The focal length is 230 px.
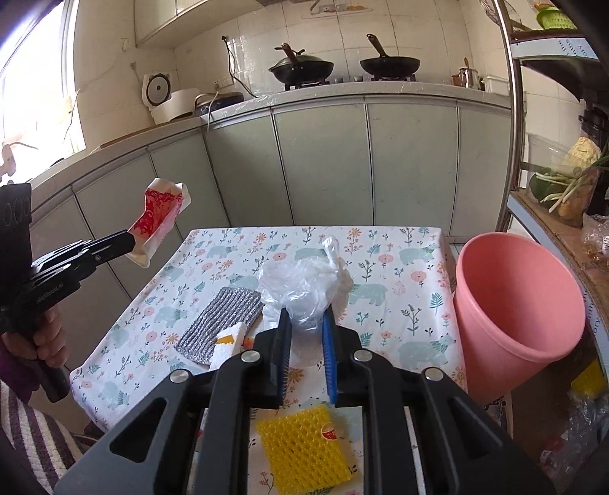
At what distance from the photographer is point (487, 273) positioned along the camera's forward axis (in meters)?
0.30

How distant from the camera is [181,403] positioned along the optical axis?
2.08 inches

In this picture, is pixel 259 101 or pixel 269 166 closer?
pixel 259 101

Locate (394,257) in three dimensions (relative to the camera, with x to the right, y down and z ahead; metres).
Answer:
(0.136, 0.009, 0.342)

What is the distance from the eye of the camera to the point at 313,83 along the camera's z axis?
992mm

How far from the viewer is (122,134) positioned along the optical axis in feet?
3.10

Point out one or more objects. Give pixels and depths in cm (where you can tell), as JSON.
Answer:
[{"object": "crumpled clear plastic bag", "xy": [305, 288]}, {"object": "pink bucket", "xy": [514, 305]}, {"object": "yellow foam net", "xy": [305, 449]}, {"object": "floral tablecloth", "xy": [381, 251], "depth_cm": 35.8}]

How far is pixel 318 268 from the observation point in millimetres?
134

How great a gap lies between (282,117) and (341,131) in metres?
0.26

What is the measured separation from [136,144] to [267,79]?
3.418ft

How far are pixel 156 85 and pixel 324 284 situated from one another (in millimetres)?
1739

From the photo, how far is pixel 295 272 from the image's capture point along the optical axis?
132 millimetres

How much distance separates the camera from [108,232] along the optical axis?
561 mm

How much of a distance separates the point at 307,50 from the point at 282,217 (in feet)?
3.60

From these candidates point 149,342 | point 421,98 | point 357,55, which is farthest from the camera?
point 357,55

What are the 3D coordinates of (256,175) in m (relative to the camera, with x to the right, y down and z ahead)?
(-0.236, -0.366, 1.075)

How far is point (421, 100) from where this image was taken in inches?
27.75

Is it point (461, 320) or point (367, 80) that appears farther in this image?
point (367, 80)
